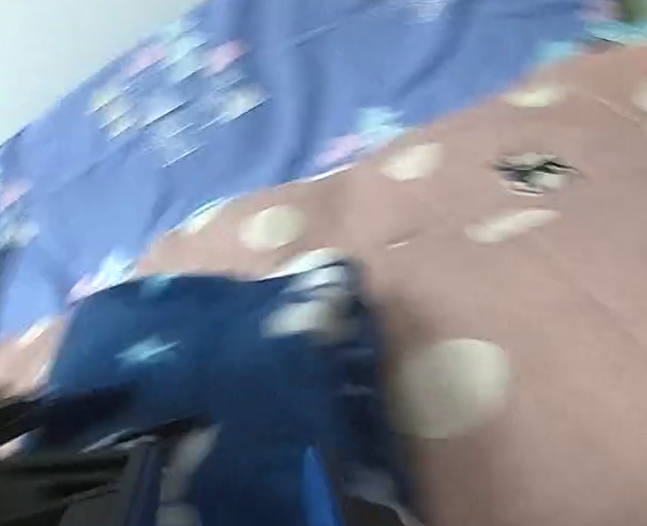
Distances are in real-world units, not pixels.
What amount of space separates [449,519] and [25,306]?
1105 mm

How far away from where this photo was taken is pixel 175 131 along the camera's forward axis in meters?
1.12

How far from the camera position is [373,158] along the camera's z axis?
76.0 cm

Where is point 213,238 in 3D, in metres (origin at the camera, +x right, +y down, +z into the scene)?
(-0.150, -0.033, 0.761)

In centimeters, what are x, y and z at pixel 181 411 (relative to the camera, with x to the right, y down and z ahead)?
(-5.8, 6.2, 22.5)

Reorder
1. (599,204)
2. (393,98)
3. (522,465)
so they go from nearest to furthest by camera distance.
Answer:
(522,465) → (599,204) → (393,98)

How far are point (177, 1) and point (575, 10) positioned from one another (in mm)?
881

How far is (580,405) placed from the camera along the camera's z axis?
0.712 ft

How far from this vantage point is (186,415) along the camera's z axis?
0.727ft

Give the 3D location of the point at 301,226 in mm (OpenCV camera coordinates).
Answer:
(-27, -45, 707)

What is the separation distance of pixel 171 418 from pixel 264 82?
97.4 cm

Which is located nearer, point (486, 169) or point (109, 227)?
point (486, 169)

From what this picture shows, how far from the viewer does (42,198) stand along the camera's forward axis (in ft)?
3.83

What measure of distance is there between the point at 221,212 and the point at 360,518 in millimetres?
747

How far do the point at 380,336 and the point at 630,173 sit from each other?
0.33 meters

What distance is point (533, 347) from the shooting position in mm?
265

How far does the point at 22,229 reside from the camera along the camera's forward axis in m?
1.17

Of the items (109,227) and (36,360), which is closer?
(36,360)

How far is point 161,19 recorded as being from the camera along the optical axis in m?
1.22

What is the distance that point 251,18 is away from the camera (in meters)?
1.10

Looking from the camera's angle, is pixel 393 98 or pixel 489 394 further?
pixel 393 98

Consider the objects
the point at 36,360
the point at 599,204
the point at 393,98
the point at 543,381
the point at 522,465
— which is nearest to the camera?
the point at 522,465

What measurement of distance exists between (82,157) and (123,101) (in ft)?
0.51
